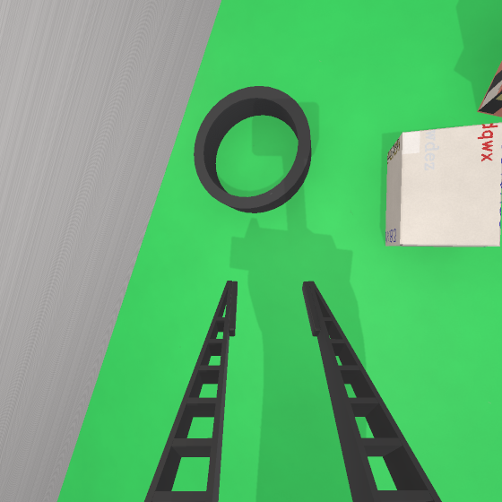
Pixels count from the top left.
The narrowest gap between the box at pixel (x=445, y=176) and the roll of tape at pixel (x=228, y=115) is 5.6 centimetres.
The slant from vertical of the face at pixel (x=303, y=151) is 89°.
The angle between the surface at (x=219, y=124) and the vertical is 1°.
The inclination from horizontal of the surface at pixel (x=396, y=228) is 89°.
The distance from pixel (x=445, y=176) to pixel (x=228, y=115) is 16.0 centimetres.
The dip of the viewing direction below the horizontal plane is 74°.
